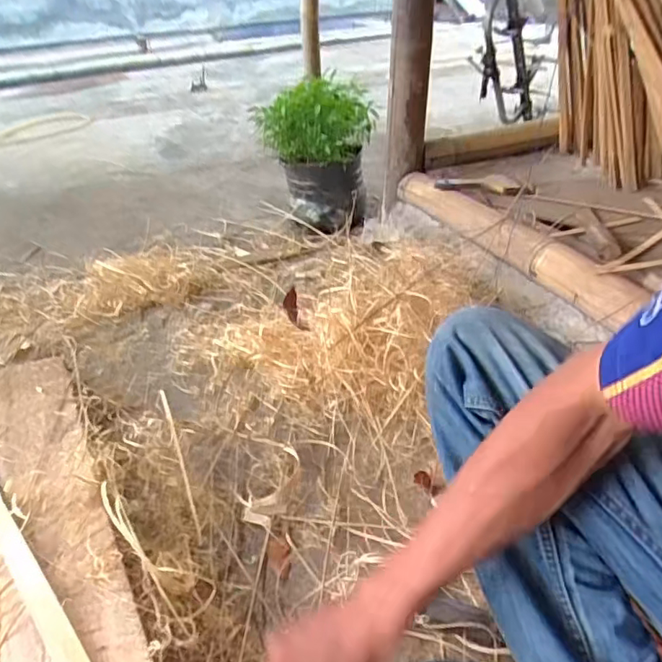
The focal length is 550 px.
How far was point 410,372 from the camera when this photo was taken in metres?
0.862

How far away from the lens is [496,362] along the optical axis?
50.3 cm

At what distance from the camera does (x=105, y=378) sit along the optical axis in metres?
1.061

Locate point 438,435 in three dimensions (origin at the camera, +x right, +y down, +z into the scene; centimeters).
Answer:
(11.0, 10.8, 56.4)

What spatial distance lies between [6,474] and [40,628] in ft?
0.871

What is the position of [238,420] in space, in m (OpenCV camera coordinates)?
(-0.156, 0.150, 0.924)

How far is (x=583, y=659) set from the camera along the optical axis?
45.5cm

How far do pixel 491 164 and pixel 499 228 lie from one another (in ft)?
1.149

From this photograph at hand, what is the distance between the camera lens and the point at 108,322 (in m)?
1.149

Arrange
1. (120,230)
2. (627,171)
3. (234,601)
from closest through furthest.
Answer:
1. (234,601)
2. (627,171)
3. (120,230)

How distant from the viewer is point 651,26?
101.6 centimetres

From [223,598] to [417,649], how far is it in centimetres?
23.4

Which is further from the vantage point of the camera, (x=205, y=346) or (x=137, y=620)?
(x=205, y=346)

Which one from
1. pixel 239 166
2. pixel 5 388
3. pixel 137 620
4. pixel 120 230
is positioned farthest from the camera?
pixel 239 166

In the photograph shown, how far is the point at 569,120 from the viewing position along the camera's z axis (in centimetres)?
136.7

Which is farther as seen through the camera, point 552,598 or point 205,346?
point 205,346

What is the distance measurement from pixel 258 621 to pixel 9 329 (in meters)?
0.881

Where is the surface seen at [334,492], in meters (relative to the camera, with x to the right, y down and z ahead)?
(0.005, 0.233, 0.787)

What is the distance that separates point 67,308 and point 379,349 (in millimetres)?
776

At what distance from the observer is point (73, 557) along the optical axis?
59.5cm

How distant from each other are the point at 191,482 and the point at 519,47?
127.0cm

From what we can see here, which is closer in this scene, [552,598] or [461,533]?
[461,533]

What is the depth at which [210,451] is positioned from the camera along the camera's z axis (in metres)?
0.869
